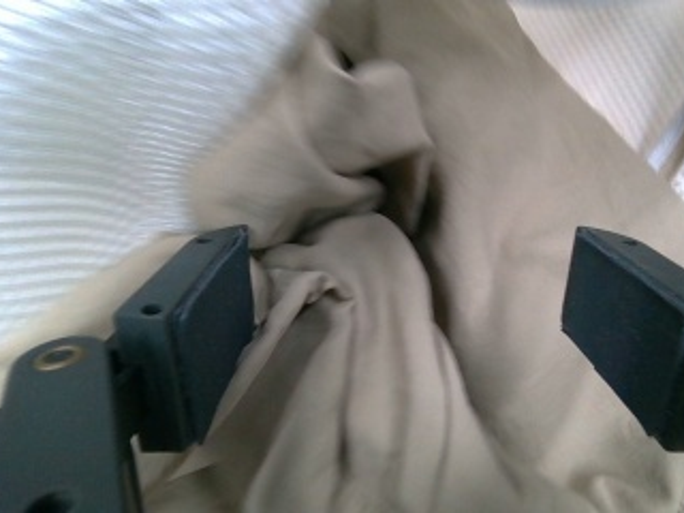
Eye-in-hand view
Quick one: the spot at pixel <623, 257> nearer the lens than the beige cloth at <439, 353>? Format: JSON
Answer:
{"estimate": true}
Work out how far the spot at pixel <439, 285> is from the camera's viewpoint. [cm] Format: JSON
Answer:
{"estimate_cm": 17.6}
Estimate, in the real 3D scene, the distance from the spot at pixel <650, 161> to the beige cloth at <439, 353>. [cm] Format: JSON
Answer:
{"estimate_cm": 11.5}
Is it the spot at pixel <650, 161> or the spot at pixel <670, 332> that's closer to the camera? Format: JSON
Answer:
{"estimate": "spot at pixel <670, 332>"}
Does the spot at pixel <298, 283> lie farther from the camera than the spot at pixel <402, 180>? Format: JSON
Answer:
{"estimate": false}
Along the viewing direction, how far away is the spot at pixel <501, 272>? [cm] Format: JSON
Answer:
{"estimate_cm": 17.0}
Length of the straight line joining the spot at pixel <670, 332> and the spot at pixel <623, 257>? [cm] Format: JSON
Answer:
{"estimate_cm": 1.9}
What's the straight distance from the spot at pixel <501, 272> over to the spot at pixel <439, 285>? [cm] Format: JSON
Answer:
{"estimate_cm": 2.4}
